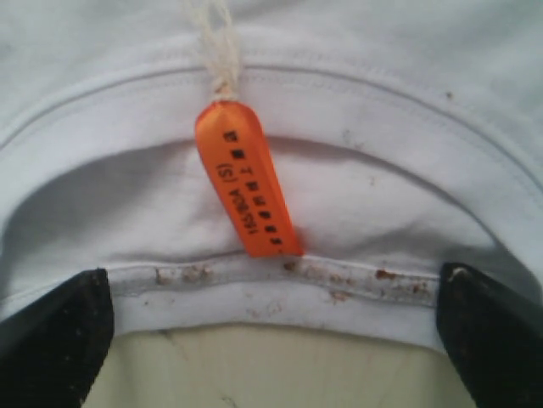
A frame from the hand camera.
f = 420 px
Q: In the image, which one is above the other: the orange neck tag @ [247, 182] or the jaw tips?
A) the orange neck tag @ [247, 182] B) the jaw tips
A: A)
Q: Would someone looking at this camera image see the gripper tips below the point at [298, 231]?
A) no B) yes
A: B)
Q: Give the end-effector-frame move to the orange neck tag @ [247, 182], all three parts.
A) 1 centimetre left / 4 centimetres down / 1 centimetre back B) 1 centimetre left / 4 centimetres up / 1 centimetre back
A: B)
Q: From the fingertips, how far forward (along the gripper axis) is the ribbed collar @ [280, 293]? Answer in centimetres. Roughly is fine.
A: 1 centimetre.
